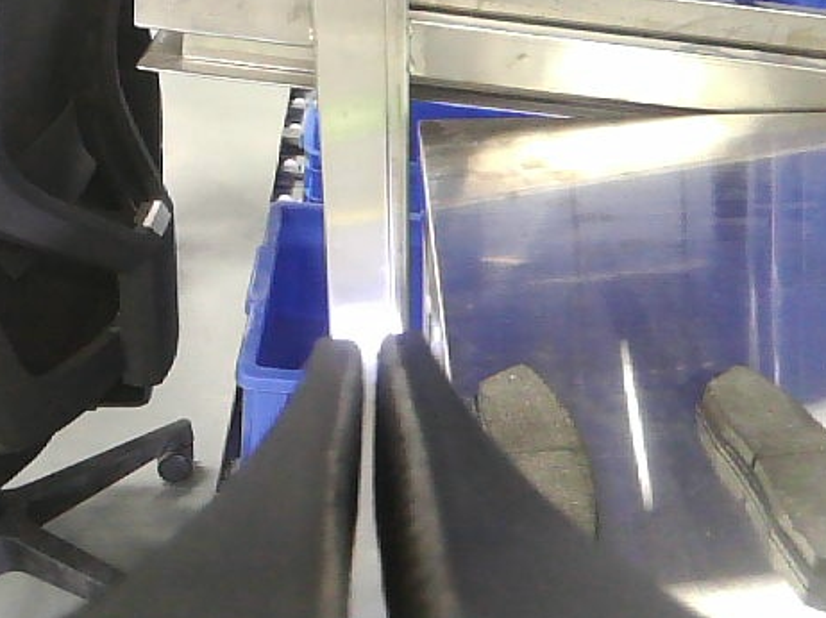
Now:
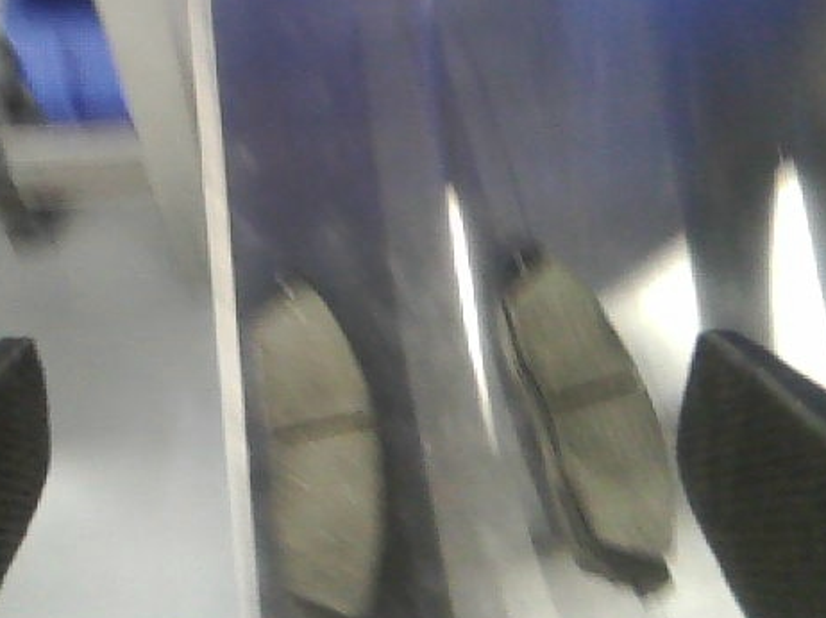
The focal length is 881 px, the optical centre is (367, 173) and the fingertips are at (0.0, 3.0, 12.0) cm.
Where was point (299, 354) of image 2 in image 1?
[516, 402]
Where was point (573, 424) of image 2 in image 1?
[775, 468]
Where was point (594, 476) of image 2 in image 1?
[805, 508]
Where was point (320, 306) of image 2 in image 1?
[533, 376]
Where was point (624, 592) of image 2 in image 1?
out of view
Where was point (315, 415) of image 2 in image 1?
[533, 441]
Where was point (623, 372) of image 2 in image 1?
[821, 439]
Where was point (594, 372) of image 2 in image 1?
[792, 436]
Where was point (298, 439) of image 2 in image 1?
[519, 458]
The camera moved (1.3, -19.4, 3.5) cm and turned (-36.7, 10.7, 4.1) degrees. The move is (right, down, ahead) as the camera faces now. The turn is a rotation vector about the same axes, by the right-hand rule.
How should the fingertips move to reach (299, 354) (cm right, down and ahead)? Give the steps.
In image 1: (516, 402)
Lens distortion: small
With the camera's turn undone = (516, 402) rotated by (36.7, -10.7, -4.1) degrees = (342, -191)
Shift in y = -191 - 354 = -545 px
Pixels from centre = -191 - 173 = -364 px
Depth = (focal length * move down - pixels from centre * move ahead) / shift = (881 * (-19.4) - (-364) * 3.5) / (-545) = (-17091.4 - (-1274)) / (-545) = -15817.4 / (-545) = 29.0 cm
Right of the camera = (x - centre x) * depth / focal length = (299 - 367) * 29.0 / 881 = -2.2 cm
Down from the camera = (y - centre y) * depth / focal length = (354 - 173) * 29.0 / 881 = 6.0 cm
From the fingertips = (right, down, depth) - fingertips = (-2.2, 6.0, 29.0) - (0.0, 3.0, 12.0) = (-2.2, 3.0, 17.0) cm
Would closing now pinch that exact spot? no
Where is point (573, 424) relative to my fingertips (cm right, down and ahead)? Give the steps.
In image 1: (775, 468)
Lens distortion: small
With the camera's turn undone = (775, 468) rotated by (36.7, -10.7, -4.1) degrees = (585, -141)
Shift in y = -141 - 424 = -565 px
Pixels from centre = -141 - 173 = -314 px
Depth = (focal length * move down - pixels from centre * move ahead) / shift = (881 * (-19.4) - (-314) * 3.5) / (-565) = (-17091.4 - (-1099)) / (-565) = -15992.4 / (-565) = 28.3 cm
Right of the camera = (x - centre x) * depth / focal length = (573 - 367) * 28.3 / 881 = 6.6 cm
Down from the camera = (y - centre y) * depth / focal length = (424 - 173) * 28.3 / 881 = 8.1 cm
From the fingertips = (right, down, depth) - fingertips = (6.6, 8.1, 28.3) - (0.0, 3.0, 12.0) = (6.6, 5.1, 16.3) cm
Would closing now pinch that exact spot? no
